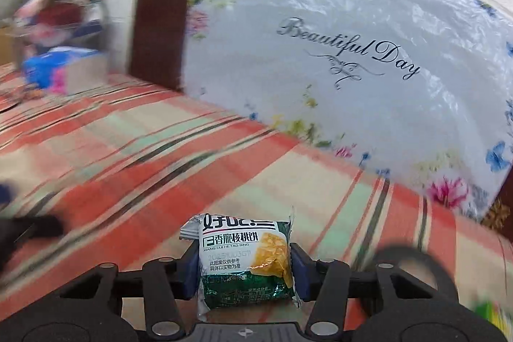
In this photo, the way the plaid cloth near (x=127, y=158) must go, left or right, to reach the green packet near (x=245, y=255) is right.
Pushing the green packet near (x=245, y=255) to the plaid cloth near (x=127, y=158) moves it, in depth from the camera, farther
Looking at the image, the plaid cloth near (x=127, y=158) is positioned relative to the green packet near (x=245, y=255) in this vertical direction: up.
